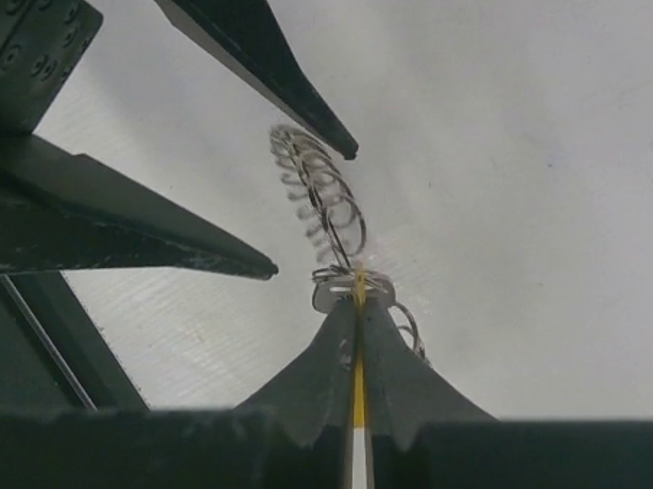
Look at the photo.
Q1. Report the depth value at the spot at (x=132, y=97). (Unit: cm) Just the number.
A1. 34.2

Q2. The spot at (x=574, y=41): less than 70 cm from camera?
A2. yes

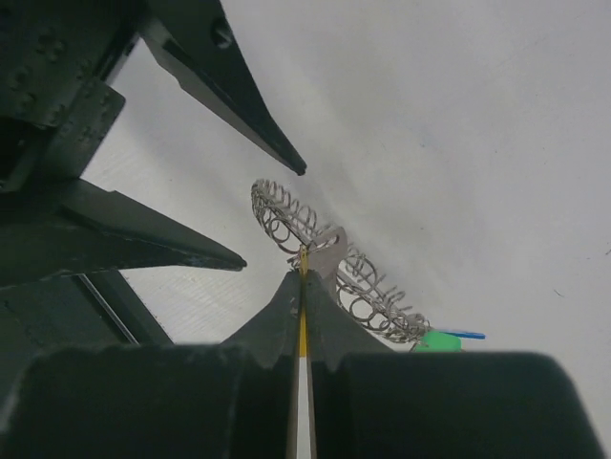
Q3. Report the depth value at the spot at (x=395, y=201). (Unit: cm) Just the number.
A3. 36.7

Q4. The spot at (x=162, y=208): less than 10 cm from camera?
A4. no

